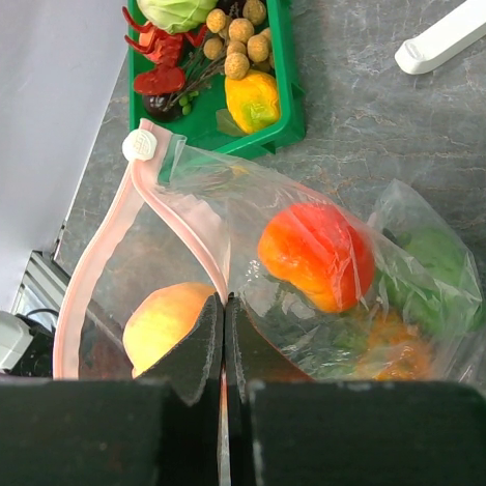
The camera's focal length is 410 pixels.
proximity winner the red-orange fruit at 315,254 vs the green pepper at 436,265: red-orange fruit
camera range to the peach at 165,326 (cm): 23
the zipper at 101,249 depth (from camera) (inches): 9
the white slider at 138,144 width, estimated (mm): 16
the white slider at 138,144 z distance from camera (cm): 20
